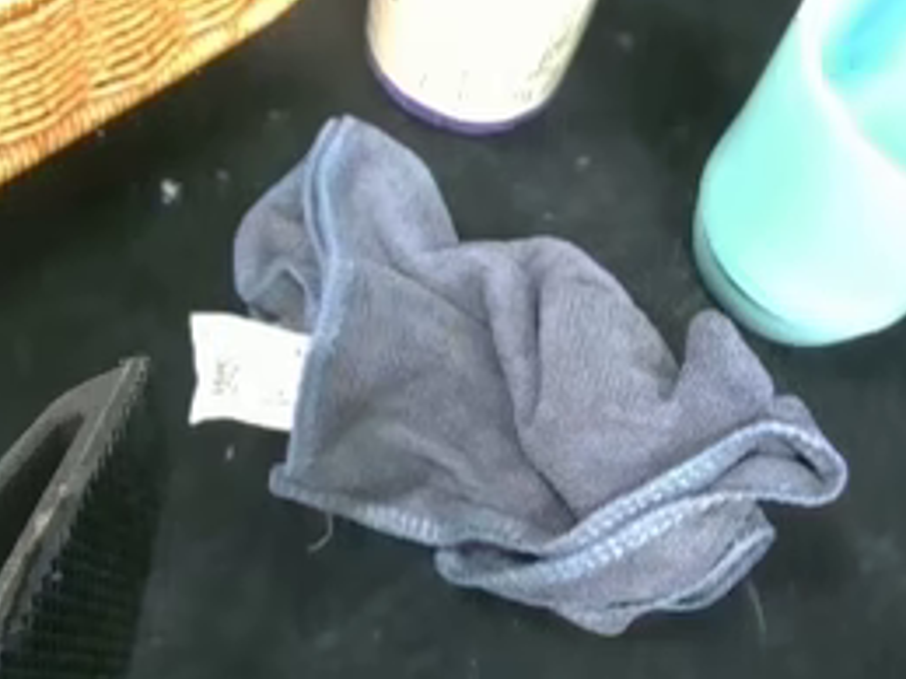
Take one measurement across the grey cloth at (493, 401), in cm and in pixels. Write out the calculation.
Real size: about 15.5 cm
Opposite edges: (237, 262), (766, 549)
Apparent size = sqrt((766 - 237)^2 + (549 - 262)^2) = 602 px
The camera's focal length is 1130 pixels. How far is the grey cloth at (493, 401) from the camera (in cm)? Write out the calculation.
Distance from the camera = focal length * real size / apparent size = 1130 * 15.5 / 602 = 29.1 cm
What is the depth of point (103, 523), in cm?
9.2
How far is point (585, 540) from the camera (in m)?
0.257
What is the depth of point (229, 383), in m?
0.262
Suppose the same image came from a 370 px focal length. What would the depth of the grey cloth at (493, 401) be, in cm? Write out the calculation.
Distance from the camera = focal length * real size / apparent size = 370 * 15.5 / 602 = 9.5 cm
